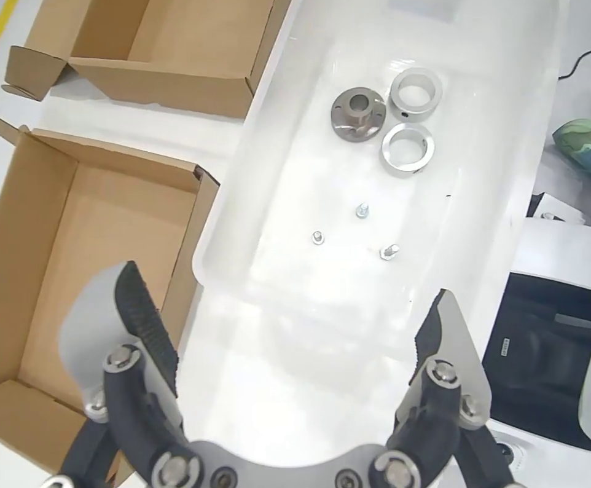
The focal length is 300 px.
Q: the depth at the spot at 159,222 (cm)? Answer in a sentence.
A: The depth of the spot at 159,222 is 33.5 cm.
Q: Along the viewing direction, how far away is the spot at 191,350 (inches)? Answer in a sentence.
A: The estimated depth of the spot at 191,350 from the camera is 12.1 in.
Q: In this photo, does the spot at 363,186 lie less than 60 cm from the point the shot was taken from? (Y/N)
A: Y
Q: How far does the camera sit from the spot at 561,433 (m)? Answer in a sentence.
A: The z-distance from the camera to the spot at 561,433 is 0.531 m.
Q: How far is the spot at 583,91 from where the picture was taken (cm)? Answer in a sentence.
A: The estimated depth of the spot at 583,91 from the camera is 99.7 cm.
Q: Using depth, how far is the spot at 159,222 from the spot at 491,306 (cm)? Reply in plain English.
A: Straight-line distance, the spot at 159,222 to the spot at 491,306: 33.1 cm.
